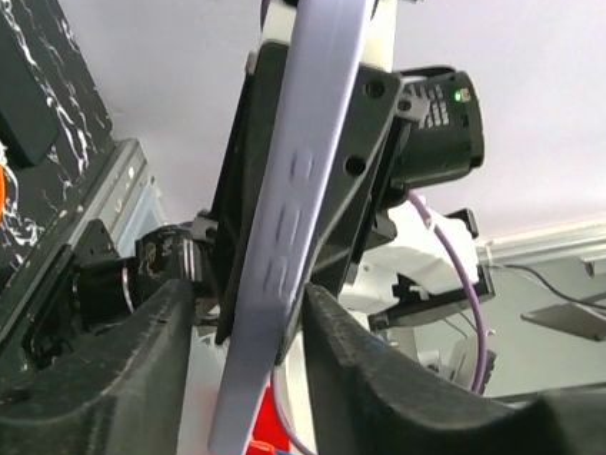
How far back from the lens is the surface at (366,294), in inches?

22.1 inches

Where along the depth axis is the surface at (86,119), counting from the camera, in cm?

62.8 centimeters

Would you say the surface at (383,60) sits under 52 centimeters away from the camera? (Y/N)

Y

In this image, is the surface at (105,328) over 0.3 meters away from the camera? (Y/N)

Y

